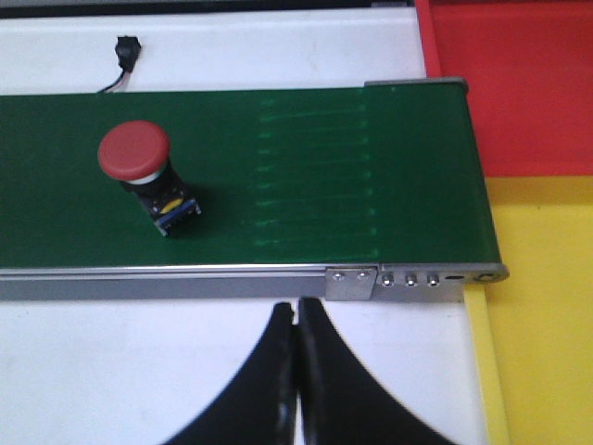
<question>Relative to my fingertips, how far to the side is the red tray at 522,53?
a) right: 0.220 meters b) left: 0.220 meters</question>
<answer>a</answer>
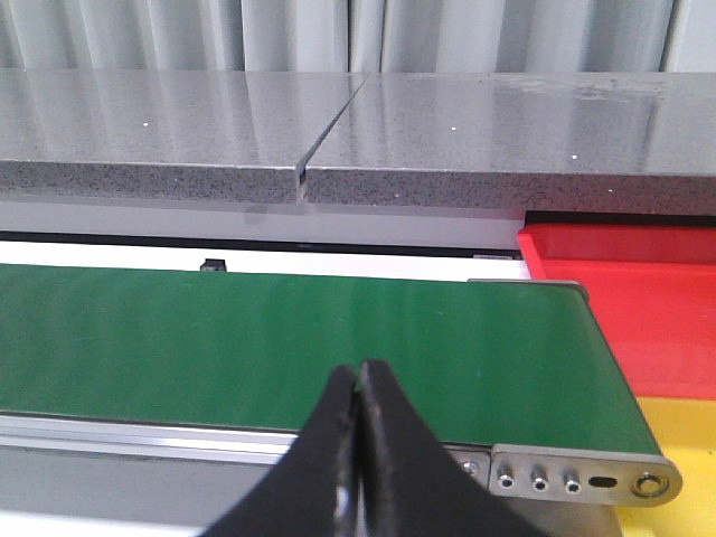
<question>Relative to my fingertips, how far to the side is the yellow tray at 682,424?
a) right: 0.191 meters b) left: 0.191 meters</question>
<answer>a</answer>
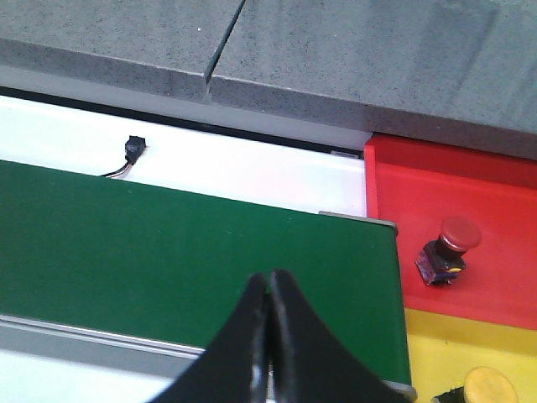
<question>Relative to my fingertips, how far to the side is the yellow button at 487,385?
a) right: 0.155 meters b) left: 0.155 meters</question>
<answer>a</answer>
